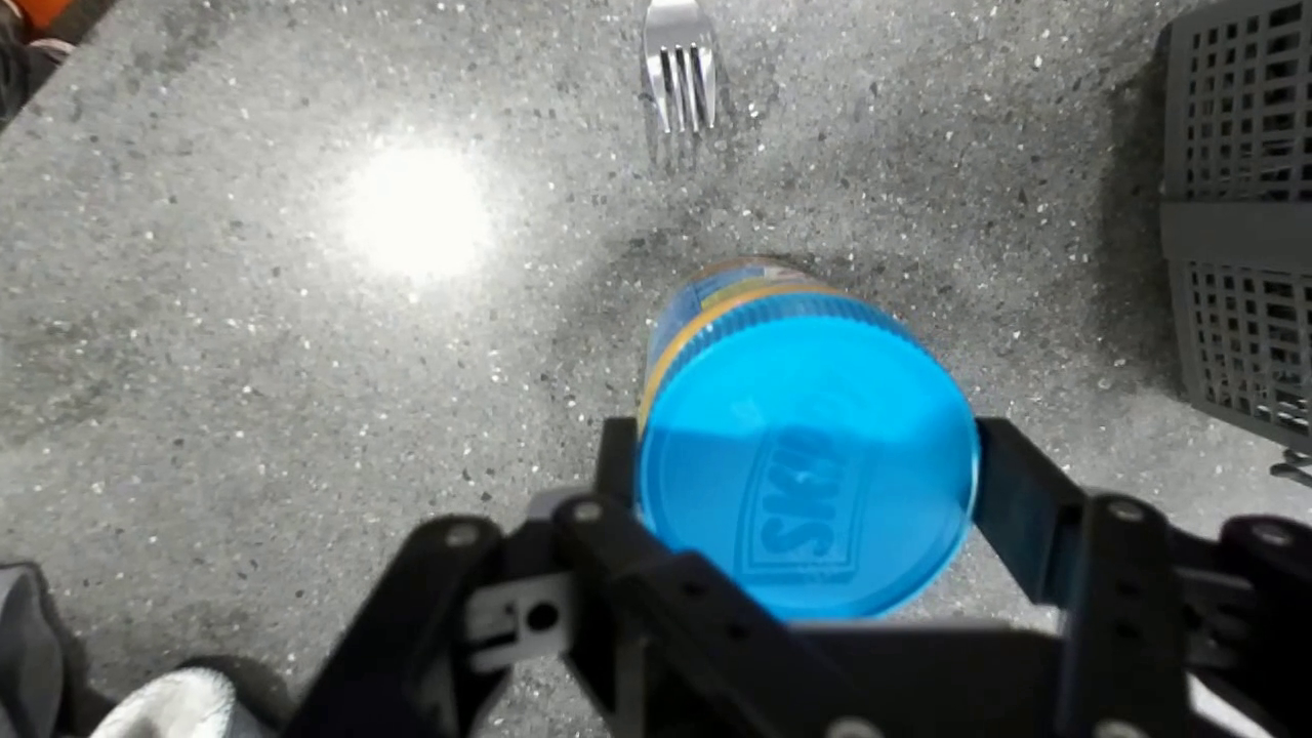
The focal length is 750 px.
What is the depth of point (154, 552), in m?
0.302
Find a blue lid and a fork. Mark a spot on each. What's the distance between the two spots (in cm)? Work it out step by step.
Blue lid: pixel (808, 459), depth ≈ 15.5 cm
Fork: pixel (681, 100), depth ≈ 26.4 cm
Gap in the image plane ≈ 11.6 cm
Depth gap = 26.4 - 15.5 = 10.9 cm
Distance = sqrt(gap in the image plane^2 + depth gap^2) = sqrt(11.6^2 + 10.9^2) = 15.9 cm
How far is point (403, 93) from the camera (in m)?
0.263
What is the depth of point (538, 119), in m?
0.266
